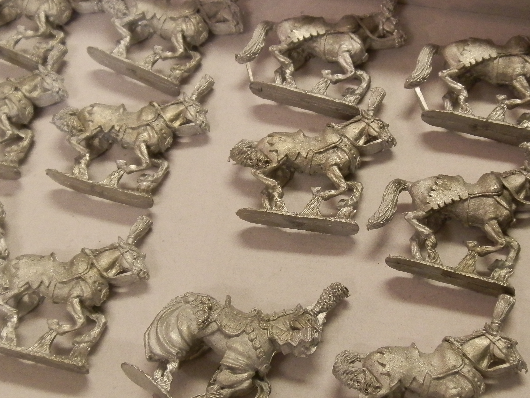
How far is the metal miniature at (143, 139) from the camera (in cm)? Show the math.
Edge pixels: (46, 169), (206, 131)
Real size ≈ 5.1 cm
Size in the image = sqrt((206 - 46)^2 + (169 - 131)^2) = 164 px
Focal length ≈ 760 px
Distance from the camera = focal length * real size / size in the image = 760 * 5.1 / 164 = 23.6 cm
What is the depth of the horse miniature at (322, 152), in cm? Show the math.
Edge pixels: (233, 147), (393, 146)
Real size ≈ 4.7 cm
Size in the image = sqrt((393 - 233)^2 + (147 - 146)^2) = 160 px
Distance from the camera = focal length * real size / size in the image = 760 * 4.7 / 160 = 22.3 cm
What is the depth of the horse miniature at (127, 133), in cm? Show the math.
Edge pixels: (47, 169), (209, 130)
Real size ≈ 5.2 cm
Size in the image = sqrt((209 - 47)^2 + (169 - 130)^2) = 167 px
Distance from the camera = focal length * real size / size in the image = 760 * 5.2 / 167 = 23.7 cm
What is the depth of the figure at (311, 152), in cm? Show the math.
Edge pixels: (233, 146), (393, 146)
Real size ≈ 4.7 cm
Size in the image = 393 - 233 = 160 px
Distance from the camera = focal length * real size / size in the image = 760 * 4.7 / 160 = 22.3 cm
